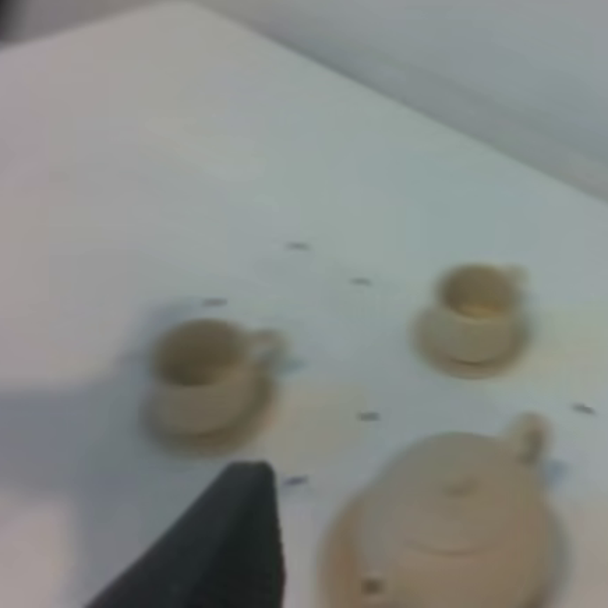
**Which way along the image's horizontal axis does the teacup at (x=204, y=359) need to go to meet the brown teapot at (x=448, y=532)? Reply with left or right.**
right

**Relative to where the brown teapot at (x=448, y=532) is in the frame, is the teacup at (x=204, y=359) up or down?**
up

